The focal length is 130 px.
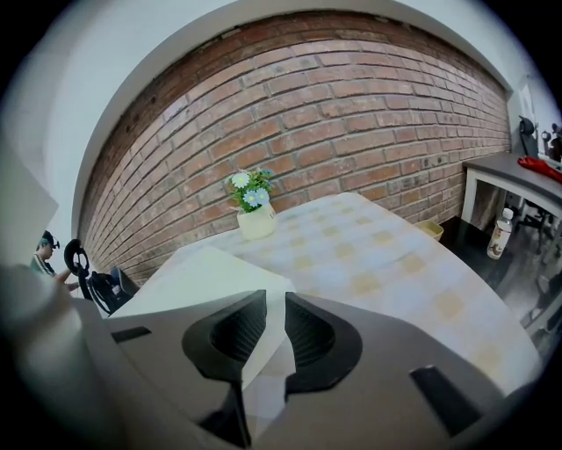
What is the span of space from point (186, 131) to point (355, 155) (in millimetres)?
563

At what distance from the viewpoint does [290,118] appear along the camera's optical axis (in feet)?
1.072

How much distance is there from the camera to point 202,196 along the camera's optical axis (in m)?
0.437

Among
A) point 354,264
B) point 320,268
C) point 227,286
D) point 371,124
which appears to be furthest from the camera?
point 371,124

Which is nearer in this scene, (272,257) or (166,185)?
(272,257)

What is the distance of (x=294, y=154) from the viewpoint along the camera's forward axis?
1.221 feet

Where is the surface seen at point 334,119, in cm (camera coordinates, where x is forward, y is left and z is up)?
(32.1, -16.3, 31.8)

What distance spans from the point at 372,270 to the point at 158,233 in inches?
31.52

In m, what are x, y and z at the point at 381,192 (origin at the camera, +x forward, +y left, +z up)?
(0.404, -0.366, 0.120)

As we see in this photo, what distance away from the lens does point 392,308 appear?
10.4 centimetres

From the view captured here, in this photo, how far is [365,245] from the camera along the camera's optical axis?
0.642 ft

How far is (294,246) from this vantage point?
0.890 ft

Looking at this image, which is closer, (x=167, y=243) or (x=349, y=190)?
(x=349, y=190)

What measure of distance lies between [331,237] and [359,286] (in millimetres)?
118

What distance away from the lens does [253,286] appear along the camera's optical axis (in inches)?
4.98

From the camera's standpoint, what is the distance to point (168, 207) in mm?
459

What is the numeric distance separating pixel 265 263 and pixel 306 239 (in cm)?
9.8

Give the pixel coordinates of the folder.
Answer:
[203, 273]
